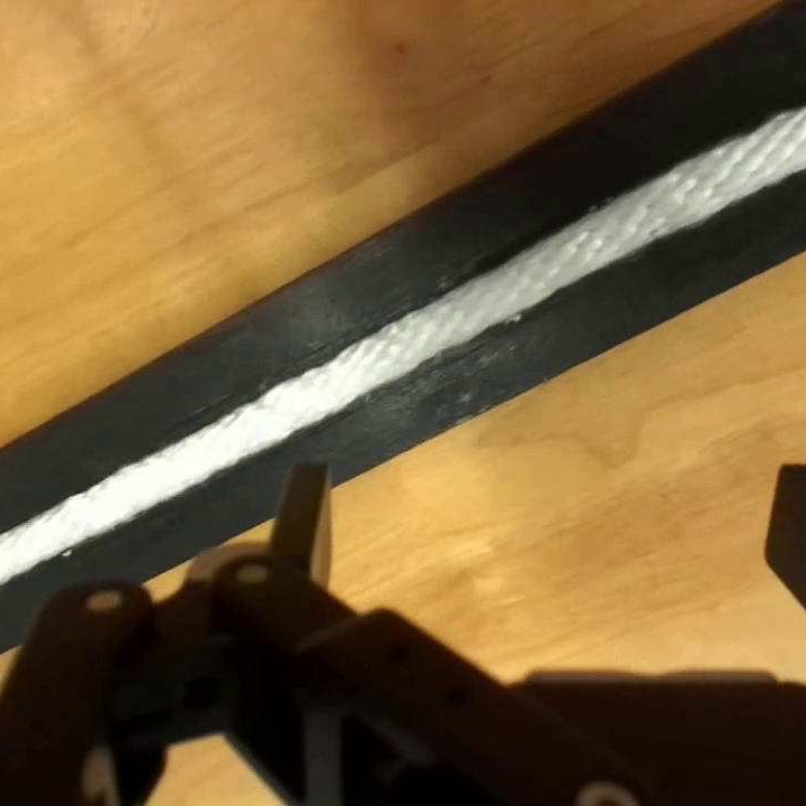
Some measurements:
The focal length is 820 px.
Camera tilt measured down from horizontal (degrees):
69 degrees
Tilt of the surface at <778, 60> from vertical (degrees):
87 degrees
